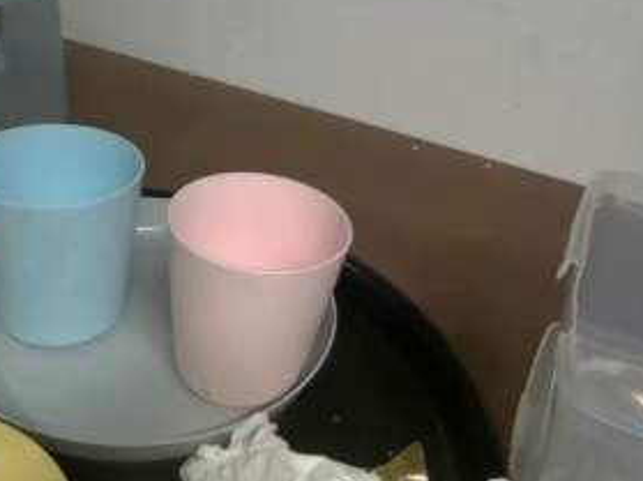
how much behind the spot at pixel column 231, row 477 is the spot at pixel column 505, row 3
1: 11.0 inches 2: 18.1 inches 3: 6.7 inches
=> 1
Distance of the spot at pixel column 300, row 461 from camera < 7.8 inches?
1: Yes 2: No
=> 2
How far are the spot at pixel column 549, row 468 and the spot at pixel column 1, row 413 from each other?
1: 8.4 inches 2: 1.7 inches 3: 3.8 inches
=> 1
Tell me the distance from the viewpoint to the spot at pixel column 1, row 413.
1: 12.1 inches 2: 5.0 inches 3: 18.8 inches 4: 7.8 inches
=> 1
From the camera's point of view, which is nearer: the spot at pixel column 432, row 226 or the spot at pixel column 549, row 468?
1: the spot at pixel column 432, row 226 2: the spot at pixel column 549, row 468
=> 2
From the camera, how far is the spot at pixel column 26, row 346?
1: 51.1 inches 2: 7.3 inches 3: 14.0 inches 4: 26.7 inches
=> 3
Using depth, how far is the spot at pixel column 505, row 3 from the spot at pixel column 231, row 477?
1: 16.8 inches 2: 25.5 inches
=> 1
